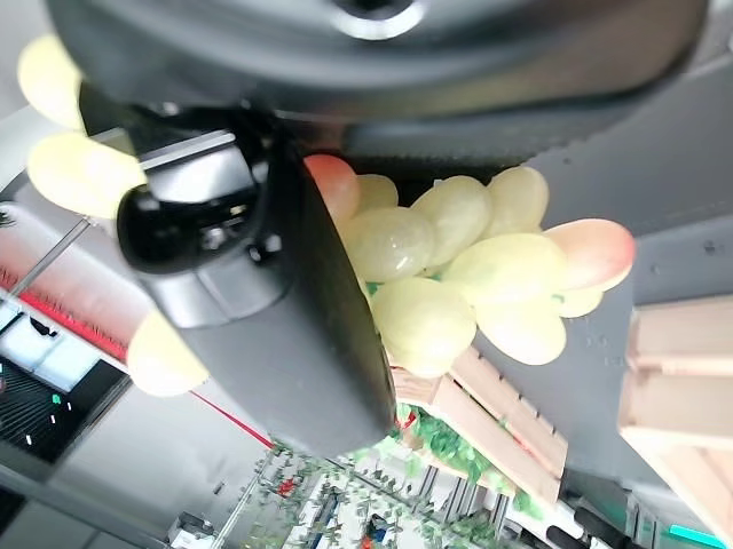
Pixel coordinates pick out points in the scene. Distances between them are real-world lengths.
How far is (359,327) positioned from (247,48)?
54 millimetres

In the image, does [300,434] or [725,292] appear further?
[725,292]

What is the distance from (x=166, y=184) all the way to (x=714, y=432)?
380mm

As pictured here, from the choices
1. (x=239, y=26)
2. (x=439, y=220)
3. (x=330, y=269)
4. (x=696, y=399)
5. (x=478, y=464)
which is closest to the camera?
(x=239, y=26)

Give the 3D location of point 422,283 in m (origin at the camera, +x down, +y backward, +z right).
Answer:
(-0.001, -0.097, 0.016)

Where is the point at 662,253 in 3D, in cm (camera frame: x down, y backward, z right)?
(-2.8, -30.8, 26.7)

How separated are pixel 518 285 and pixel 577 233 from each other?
0.090 feet

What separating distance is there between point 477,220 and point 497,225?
1.0 centimetres

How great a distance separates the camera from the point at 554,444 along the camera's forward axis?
699 mm

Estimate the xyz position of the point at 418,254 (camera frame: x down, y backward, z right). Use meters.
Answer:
(-0.008, -0.096, 0.015)

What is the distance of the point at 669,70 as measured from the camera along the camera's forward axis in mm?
51

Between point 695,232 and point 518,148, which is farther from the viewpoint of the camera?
point 695,232

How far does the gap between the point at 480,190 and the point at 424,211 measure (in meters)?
0.019

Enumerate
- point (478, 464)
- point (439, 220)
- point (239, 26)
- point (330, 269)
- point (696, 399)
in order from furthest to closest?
point (478, 464) > point (696, 399) > point (439, 220) > point (330, 269) > point (239, 26)

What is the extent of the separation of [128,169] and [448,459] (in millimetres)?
921

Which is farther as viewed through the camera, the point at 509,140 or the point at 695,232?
the point at 695,232

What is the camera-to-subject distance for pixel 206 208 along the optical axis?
0.184ft

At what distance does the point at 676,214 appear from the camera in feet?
0.949

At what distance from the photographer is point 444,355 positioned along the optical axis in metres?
0.095

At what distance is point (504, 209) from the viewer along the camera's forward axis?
0.361ft

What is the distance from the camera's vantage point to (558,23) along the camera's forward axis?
43 millimetres

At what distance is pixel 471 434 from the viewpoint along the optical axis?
1.900 ft

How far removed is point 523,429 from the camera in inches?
25.88
